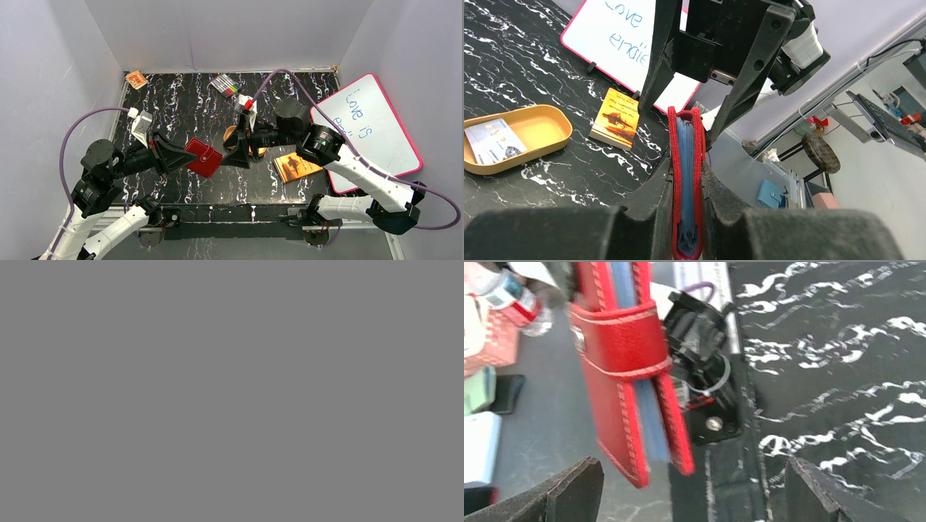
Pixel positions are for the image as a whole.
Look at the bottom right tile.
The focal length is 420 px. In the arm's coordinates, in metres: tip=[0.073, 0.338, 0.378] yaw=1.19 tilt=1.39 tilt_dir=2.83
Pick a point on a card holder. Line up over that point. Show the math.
Card holder: pixel (616, 342)
Spot straight below the gripper: (691, 465)
Offset right in the image ≈ -0.007 m
Offset up in the image ≈ 0.024 m
Image right, in the arm's axes = (cos(yaw), sin(yaw)) = (cos(1.19), sin(1.19)) = (0.372, 0.928)
Image up, in the arm's axes = (-sin(yaw), cos(yaw)) = (-0.928, 0.372)
Move = offset right × image right + offset up × image up = -0.007 × (0.372, 0.928) + 0.024 × (-0.928, 0.372) = (-0.025, 0.002) m
New position = tip + move = (0.073, 0.338) + (-0.025, 0.002) = (0.048, 0.340) m
Length of the move = √((-0.025)² + 0.002²) = 0.025 m
Lined up to begin with (within 0.02 m)? 0.025 ≥ 0.02, so no
